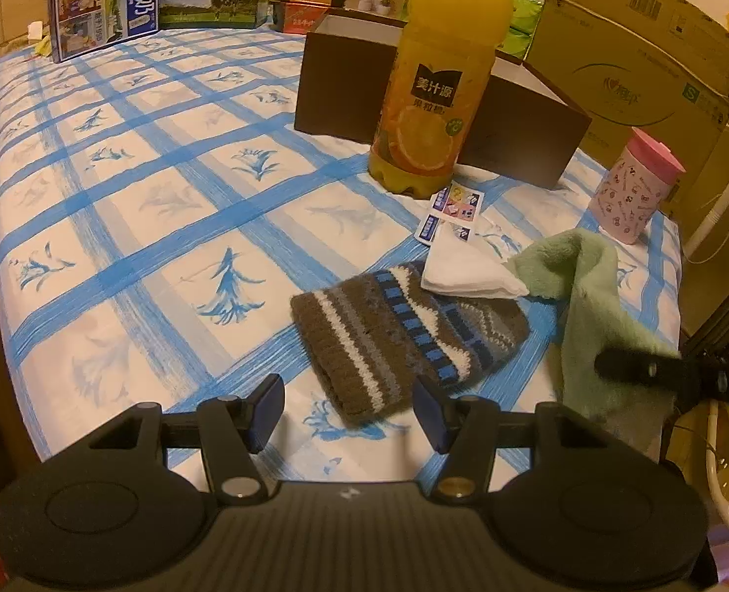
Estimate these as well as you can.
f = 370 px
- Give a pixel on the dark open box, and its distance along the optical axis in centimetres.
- (522, 127), 36.3 centimetres
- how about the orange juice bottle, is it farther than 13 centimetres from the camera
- yep
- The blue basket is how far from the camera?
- No blue basket in view, so I can't say.
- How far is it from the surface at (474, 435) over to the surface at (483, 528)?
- about 3.4 centimetres
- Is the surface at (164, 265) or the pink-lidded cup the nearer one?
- the surface at (164, 265)
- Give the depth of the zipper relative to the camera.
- I can't spot any zipper.
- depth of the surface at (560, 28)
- about 46.8 centimetres
